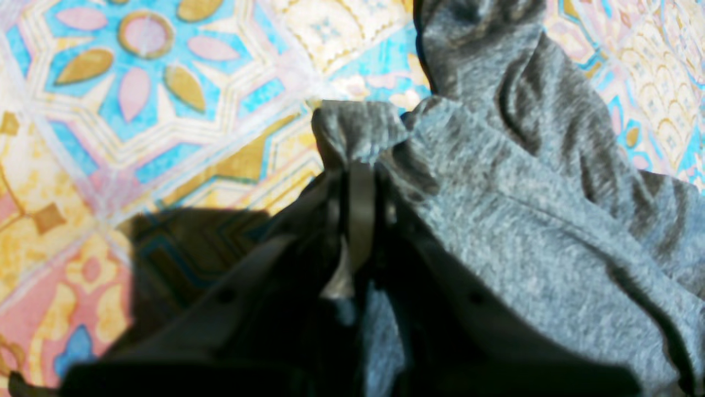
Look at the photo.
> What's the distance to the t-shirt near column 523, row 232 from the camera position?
The camera is 13.7 centimeters from the t-shirt near column 523, row 232.
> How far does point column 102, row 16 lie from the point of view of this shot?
I'd estimate 10.1 centimeters.
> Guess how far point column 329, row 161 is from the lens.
11.7 centimeters.
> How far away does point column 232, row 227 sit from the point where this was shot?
Point column 232, row 227 sits about 10.6 centimeters away.
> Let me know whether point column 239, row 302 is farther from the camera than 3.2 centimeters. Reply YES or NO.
YES.
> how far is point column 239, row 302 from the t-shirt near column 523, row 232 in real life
About 12.5 centimeters apart.
